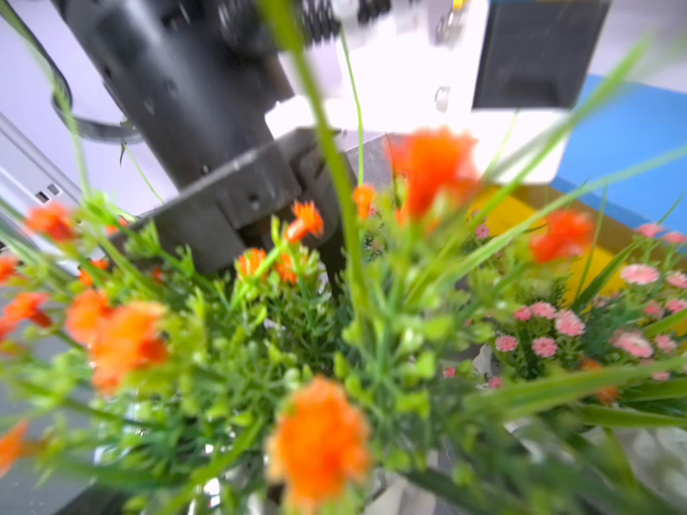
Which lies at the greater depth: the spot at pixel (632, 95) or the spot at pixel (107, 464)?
the spot at pixel (632, 95)
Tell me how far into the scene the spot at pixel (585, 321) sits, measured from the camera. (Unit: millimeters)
162 millimeters
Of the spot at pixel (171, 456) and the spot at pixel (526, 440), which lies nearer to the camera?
the spot at pixel (171, 456)
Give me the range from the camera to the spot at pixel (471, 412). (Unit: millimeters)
65 millimeters
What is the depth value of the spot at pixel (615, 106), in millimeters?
303 millimeters
